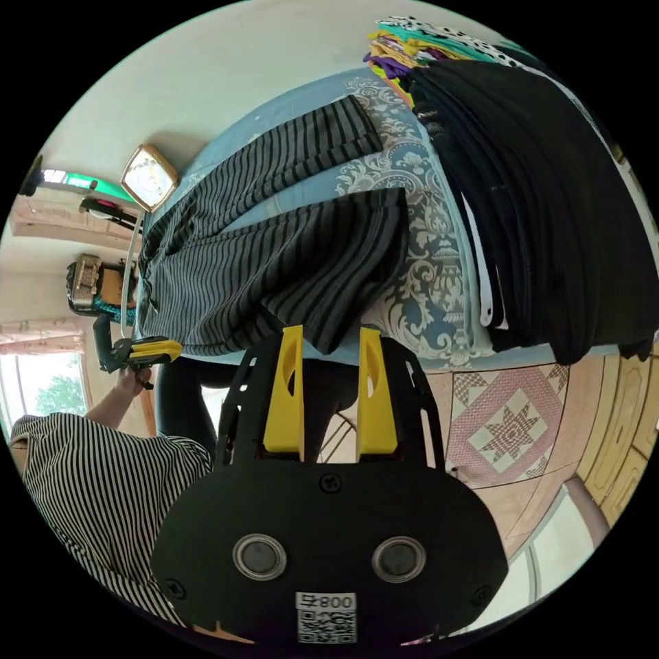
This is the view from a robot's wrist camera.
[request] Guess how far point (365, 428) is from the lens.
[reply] 6.5 cm
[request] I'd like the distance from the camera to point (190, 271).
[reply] 44.0 cm
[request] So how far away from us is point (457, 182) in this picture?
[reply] 16.6 cm
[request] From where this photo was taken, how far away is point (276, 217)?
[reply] 32.5 cm
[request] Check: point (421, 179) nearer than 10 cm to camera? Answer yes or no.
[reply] No
